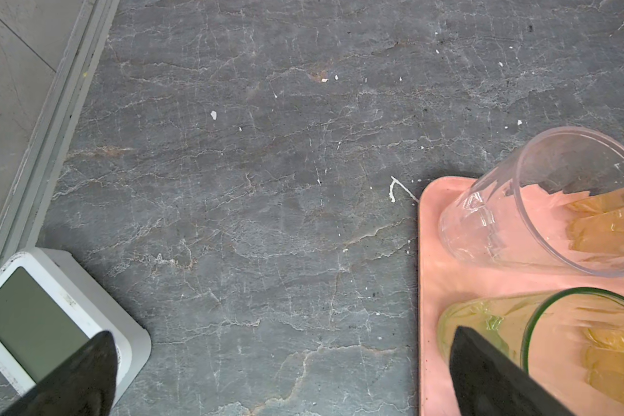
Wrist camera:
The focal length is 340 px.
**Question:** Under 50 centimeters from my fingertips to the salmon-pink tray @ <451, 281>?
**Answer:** Yes.

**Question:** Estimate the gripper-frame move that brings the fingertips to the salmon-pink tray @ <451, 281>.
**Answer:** 15.7 centimeters right, then 14.5 centimeters down, then 16.9 centimeters forward.

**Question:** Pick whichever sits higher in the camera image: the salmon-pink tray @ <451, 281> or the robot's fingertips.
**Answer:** The salmon-pink tray @ <451, 281>.

